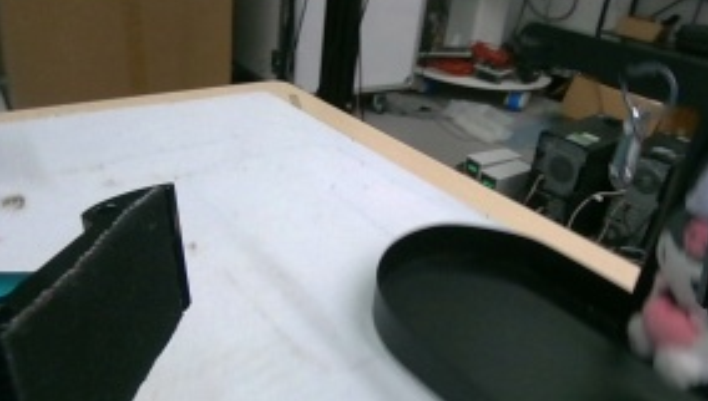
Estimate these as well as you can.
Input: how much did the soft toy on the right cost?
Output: i can't tell its price from a photo.
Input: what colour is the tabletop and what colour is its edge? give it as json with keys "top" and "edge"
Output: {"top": "white", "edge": "light tan"}
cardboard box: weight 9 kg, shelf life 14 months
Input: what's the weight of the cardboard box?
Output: 9 kg
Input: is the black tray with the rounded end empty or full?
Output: it looks empty
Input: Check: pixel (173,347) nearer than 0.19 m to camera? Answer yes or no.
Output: no
